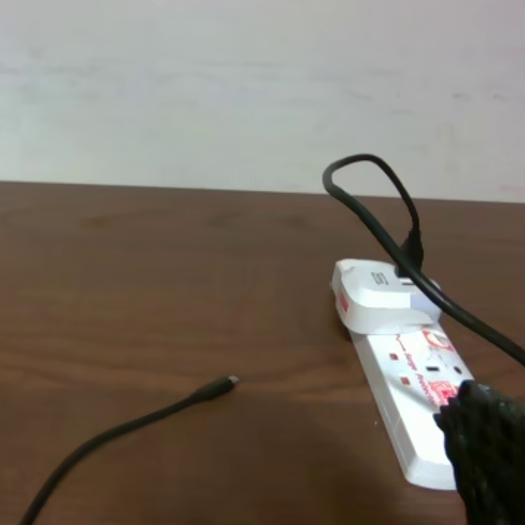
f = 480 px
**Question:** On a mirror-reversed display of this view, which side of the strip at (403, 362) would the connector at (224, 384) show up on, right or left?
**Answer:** Right

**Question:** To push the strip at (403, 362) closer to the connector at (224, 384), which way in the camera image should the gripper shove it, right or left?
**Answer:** Left

